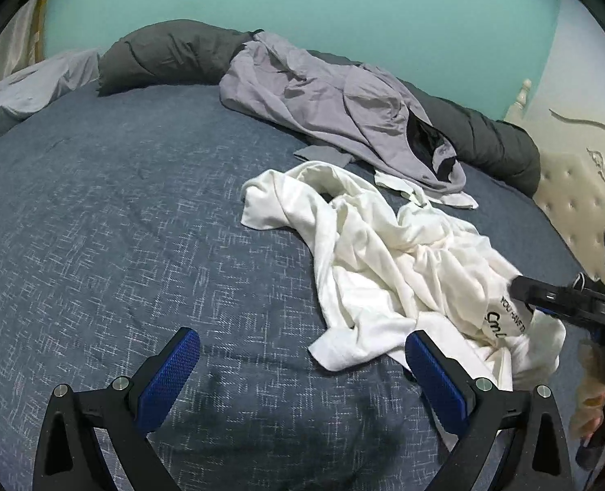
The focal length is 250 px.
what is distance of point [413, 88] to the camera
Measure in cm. 71.8 centimetres
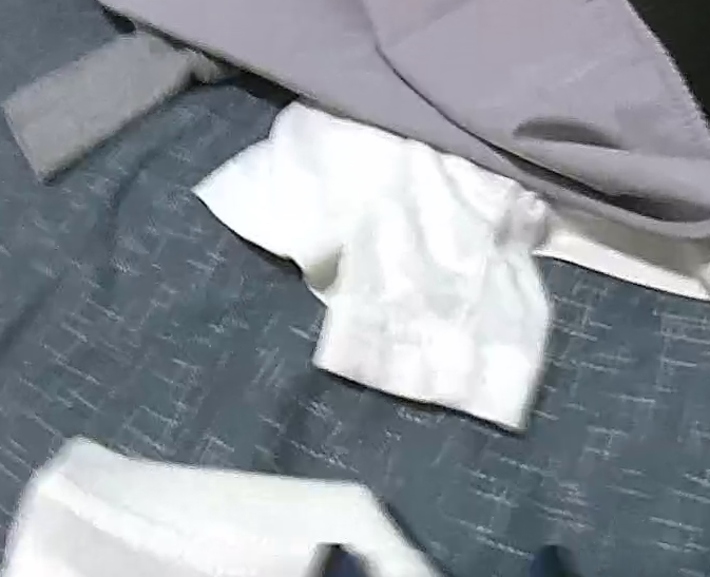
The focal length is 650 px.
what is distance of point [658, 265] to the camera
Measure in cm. 17.8 centimetres
